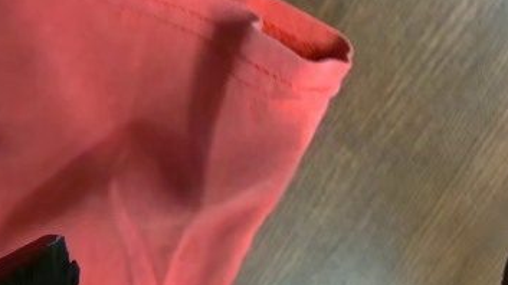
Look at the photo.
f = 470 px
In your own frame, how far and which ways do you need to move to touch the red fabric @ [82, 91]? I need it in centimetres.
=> 6.8 to the left, 0.7 up and 6.7 forward
